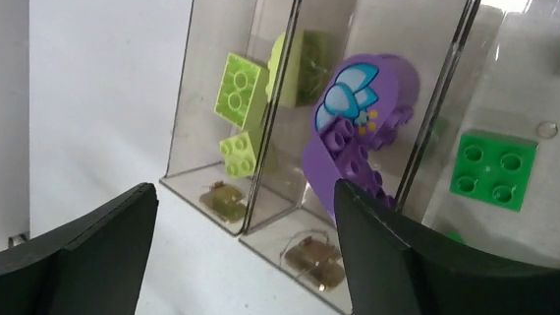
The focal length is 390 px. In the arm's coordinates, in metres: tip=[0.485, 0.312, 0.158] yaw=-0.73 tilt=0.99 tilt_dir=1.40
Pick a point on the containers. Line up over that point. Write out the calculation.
Containers: at (218, 18)
Where the gripper would land: (329, 165)
Offset right in the picture ~ -0.096 m
Offset up in the picture ~ 0.090 m
Picture right, in the arm's axes = (cos(yaw), sin(yaw)) = (cos(-0.73), sin(-0.73)) = (0.745, -0.667)
Picture up, in the arm's axes = (-sin(yaw), cos(yaw)) = (0.667, 0.745)
Move = offset right * picture right + offset up * picture up = -0.096 * (0.745, -0.667) + 0.090 * (0.667, 0.745) = (-0.011, 0.131) m
Goal = tip + move = (0.485, 0.312) + (-0.011, 0.131) = (0.474, 0.443) m
Distance to move = sqrt((-0.011)**2 + 0.131**2) = 0.131 m
Lined up before the move (within 0.02 m)? 0.131 >= 0.02, so no
